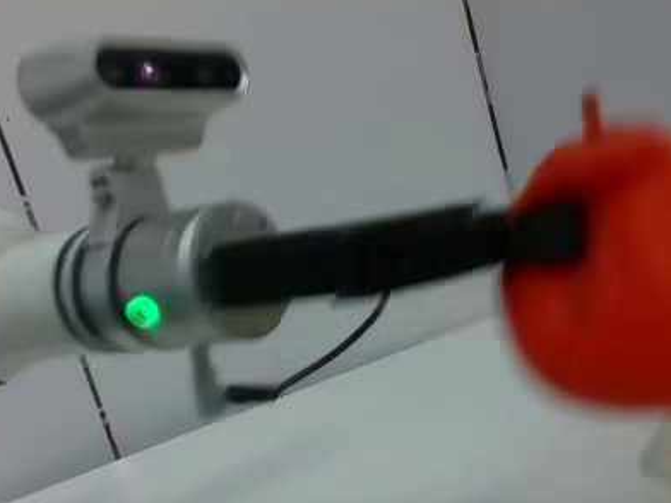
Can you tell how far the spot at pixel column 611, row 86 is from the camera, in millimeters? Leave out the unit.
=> 773
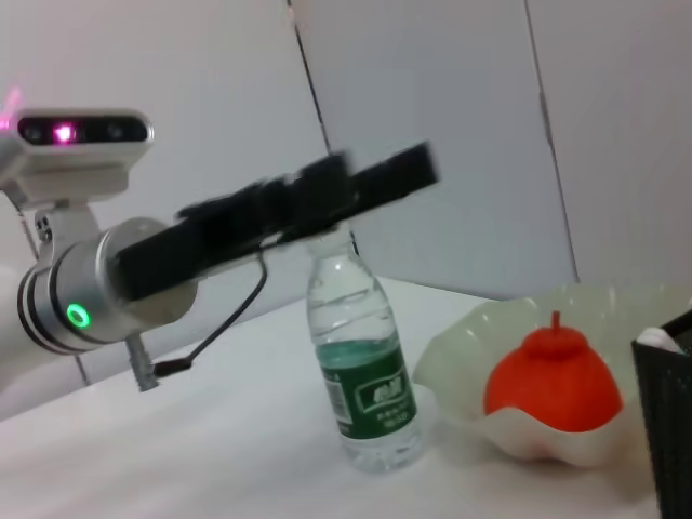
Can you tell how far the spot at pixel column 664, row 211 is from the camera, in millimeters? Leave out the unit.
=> 519
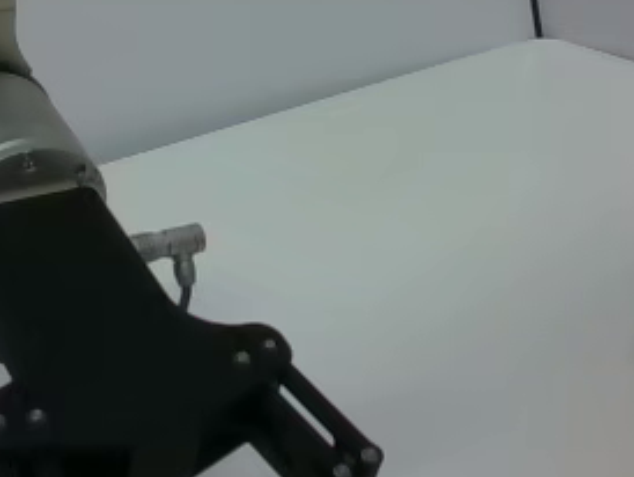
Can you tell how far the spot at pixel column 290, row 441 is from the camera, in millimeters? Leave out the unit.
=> 407
